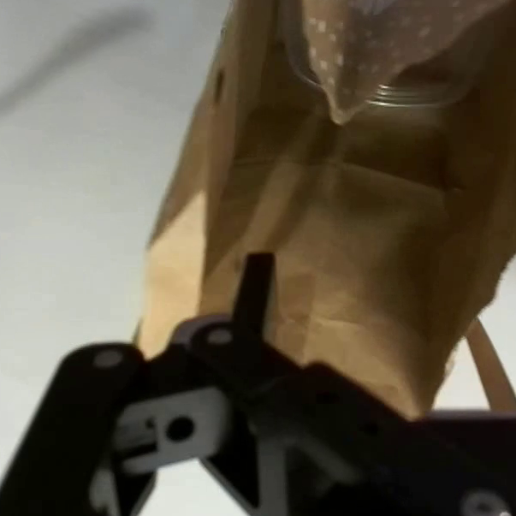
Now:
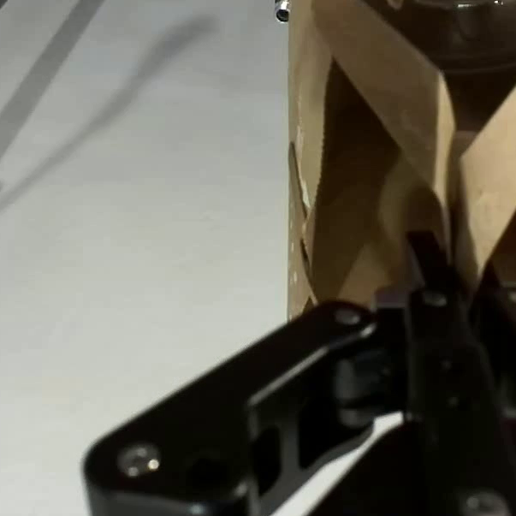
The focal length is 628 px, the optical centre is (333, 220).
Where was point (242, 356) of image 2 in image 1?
on the gripper
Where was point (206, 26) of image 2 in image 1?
[140, 24]
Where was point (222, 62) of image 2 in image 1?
[148, 71]
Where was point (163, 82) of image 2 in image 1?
[76, 79]
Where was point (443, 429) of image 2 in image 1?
on the gripper
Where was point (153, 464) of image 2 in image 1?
on the gripper
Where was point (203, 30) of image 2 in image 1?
[136, 28]
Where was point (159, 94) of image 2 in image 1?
[68, 93]
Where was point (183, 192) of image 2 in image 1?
[69, 218]
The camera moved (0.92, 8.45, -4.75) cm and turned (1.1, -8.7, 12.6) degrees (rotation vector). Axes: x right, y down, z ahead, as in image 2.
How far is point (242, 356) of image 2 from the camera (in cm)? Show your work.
Match in image 1: it moves with the camera, so can't triangulate
Estimated depth ≈ 10.9 cm
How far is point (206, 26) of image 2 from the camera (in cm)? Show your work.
Match in image 1: (140, 24)
Lens distortion: small
With the camera's turn undone = (140, 24) rotated by (-1.1, 8.7, -12.6) degrees = (206, 79)
Disparity in y = 79 - 26 = 53 px
Pixels from centre = 79 - 220 = -141 px
Depth = (focal length · move down - pixels from centre · move ahead) / disparity = (628 · 8.45 - (-141) · (-4.75)) / 53 = (5306.6 - 669.75) / 53 = 4636.85 / 53 = 87.5 cm
